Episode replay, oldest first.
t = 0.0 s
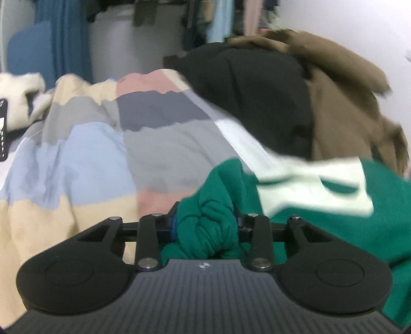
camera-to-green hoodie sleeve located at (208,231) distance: 10 cm
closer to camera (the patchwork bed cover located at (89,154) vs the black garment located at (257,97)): the patchwork bed cover
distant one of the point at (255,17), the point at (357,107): the point at (255,17)
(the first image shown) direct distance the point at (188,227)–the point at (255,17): 146 cm
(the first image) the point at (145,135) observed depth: 31 cm
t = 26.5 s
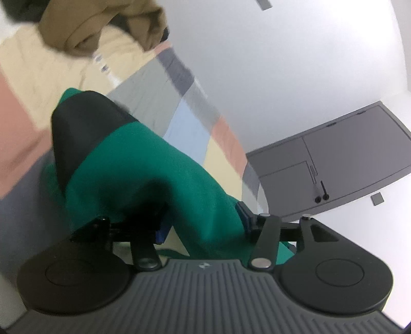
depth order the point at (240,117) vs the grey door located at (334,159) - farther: the point at (240,117)
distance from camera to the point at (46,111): 20 cm
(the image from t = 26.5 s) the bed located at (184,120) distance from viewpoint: 57 cm
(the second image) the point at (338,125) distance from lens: 157 cm
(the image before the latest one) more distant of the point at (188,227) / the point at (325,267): the point at (188,227)
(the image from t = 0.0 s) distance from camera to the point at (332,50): 28 cm
